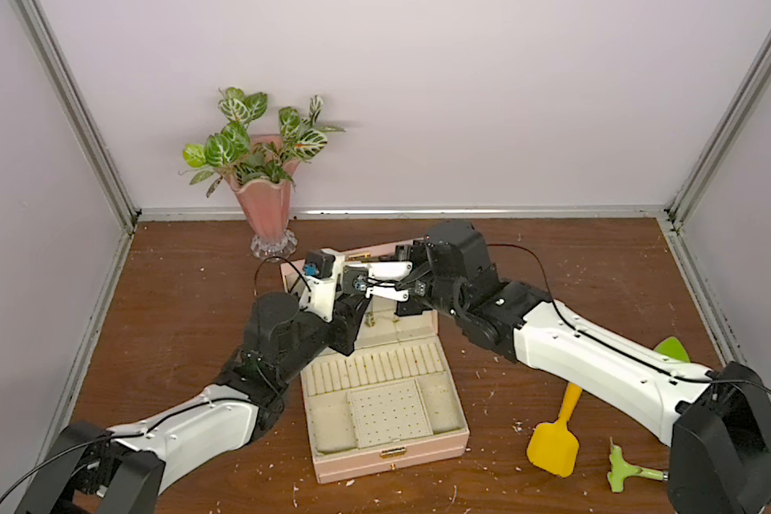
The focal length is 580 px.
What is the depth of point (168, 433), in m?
0.528
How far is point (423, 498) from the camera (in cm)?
86.3
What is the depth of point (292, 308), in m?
0.683
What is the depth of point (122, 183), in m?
1.223
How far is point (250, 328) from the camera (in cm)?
64.9
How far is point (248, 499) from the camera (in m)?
0.863
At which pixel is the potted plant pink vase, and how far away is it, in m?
(260, 169), 1.034 m
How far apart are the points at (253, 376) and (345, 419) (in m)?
0.236
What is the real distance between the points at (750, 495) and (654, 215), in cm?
87.7
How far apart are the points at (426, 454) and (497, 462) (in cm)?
12.0
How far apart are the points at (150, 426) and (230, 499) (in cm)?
39.9
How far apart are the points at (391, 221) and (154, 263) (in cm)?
49.2
